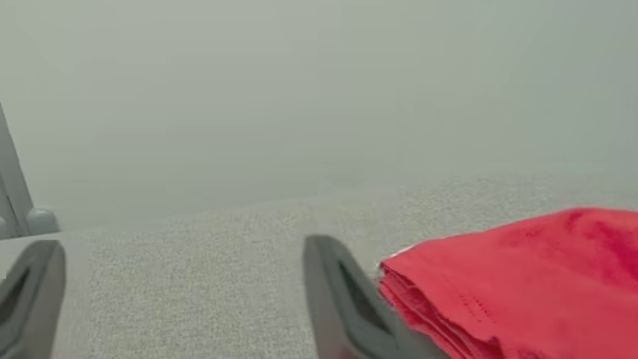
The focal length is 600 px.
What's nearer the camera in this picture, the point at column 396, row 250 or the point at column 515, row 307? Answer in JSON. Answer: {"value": "point at column 515, row 307"}
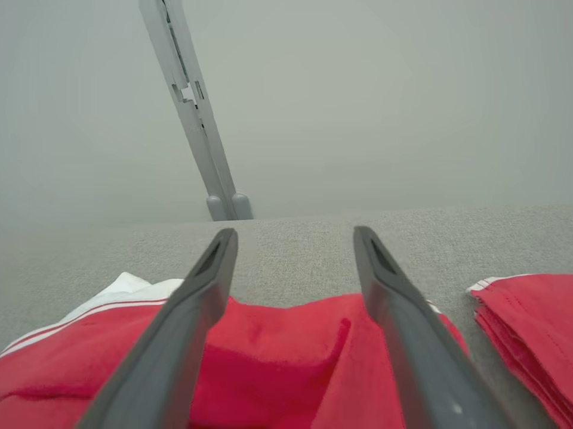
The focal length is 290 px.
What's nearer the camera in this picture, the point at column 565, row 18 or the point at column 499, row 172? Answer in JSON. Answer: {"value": "point at column 565, row 18"}
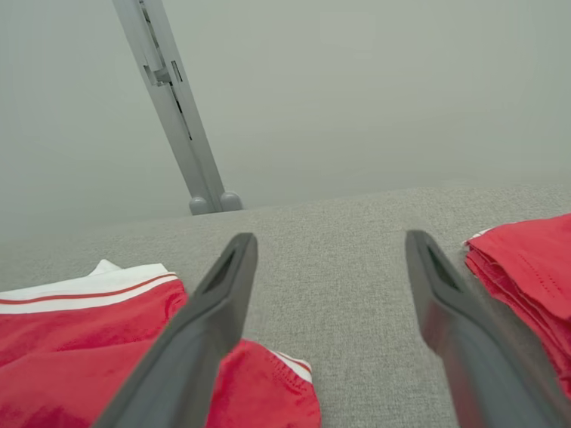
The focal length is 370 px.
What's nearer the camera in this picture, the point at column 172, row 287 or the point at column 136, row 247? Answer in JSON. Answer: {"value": "point at column 172, row 287"}
